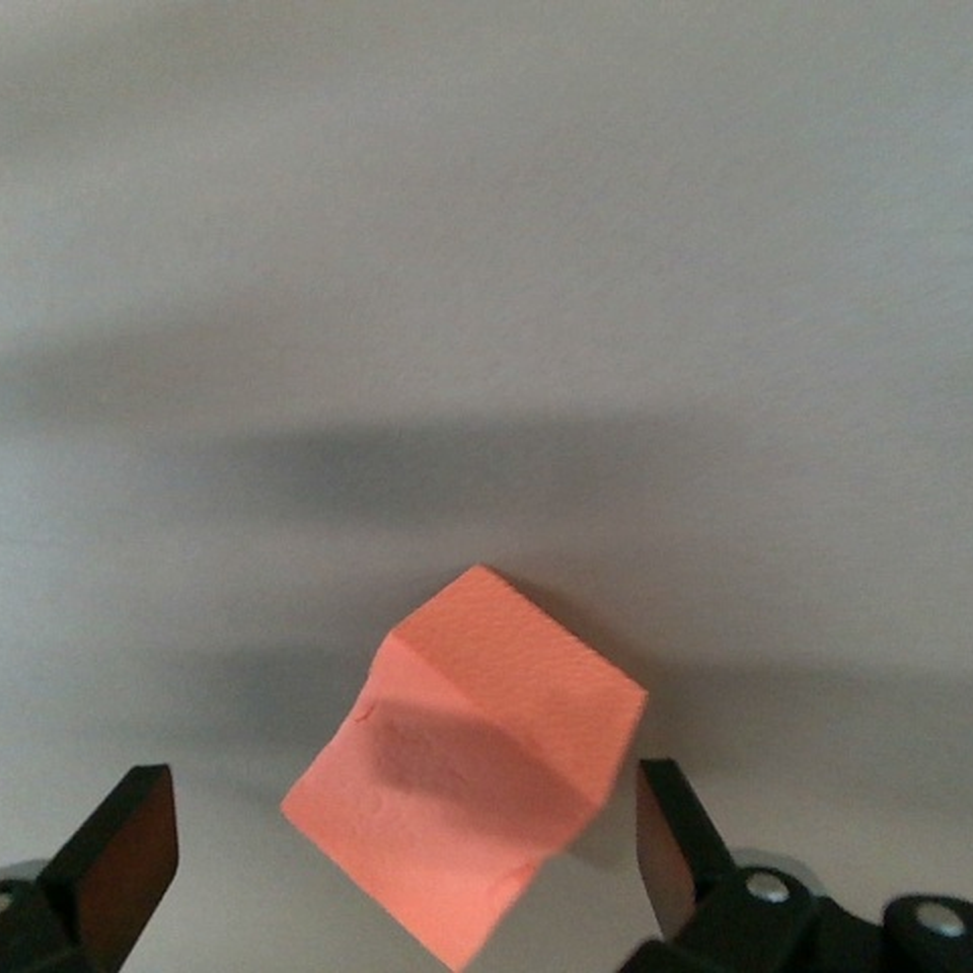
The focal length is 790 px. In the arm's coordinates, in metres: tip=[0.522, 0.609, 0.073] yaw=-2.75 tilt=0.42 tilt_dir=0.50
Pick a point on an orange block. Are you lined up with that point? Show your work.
Orange block: at (467, 779)
Going straight down, the gripper lands at: (449, 730)
Offset right in the image ≈ 0.004 m
Offset up in the image ≈ -0.011 m
Image right, in the arm's axes = (cos(yaw), sin(yaw)) = (cos(-2.75), sin(-2.75)) = (-0.924, -0.382)
Image up, in the arm's axes = (-sin(yaw), cos(yaw)) = (0.382, -0.924)
Move = offset right × image right + offset up × image up = 0.004 × (-0.924, -0.382) + (-0.011) × (0.382, -0.924) = (-0.008, 0.009) m
New position = tip + move = (0.522, 0.609) + (-0.008, 0.009) = (0.514, 0.618) m
Length of the move = √((-0.008)² + 0.009²) = 0.012 m
Lined up (within 0.02 m)? 0.012 < 0.02, so yes
